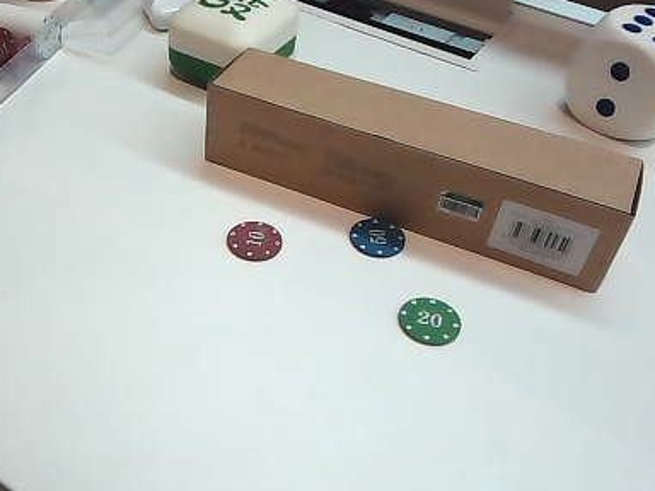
Give the true size of the rectangular box seen at (423, 166) along its longest axis. Report lengths in centimetres. It comes to about 29.2 centimeters.
Teleop here, how wide is the rectangular box seen at (423, 166) so I can set the jaws (centimetres)? I'd estimate 9.0 centimeters.
Say which is nearer to the lens: the rectangular box seen at (423, 166) or the worktop seen at (174, 432). The worktop is closer to the camera.
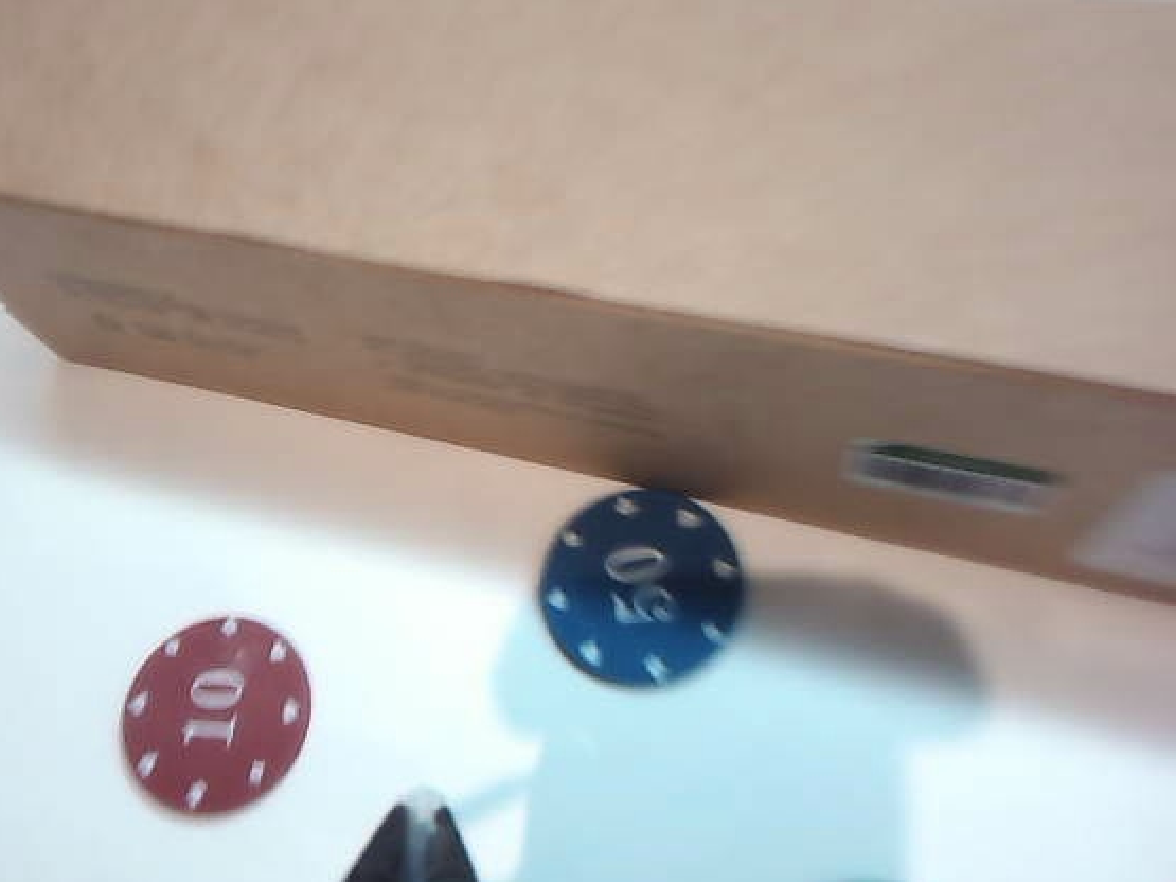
Teleop here, how wide is the blue chip seen at (640, 588) so I can set the jaws (centimetres)? I'd estimate 3.9 centimeters.
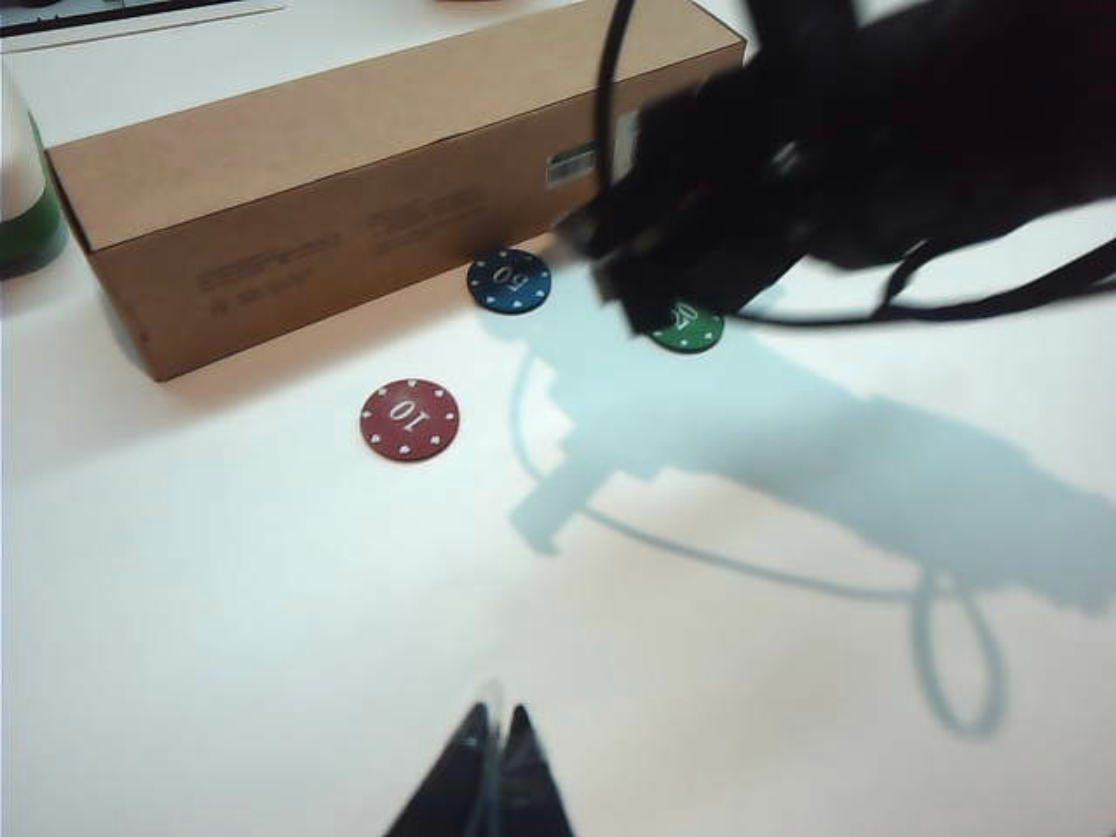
Teleop here, how wide is the red chip seen at (410, 419) so I can set the jaws (centimetres)? I'd estimate 3.8 centimeters.
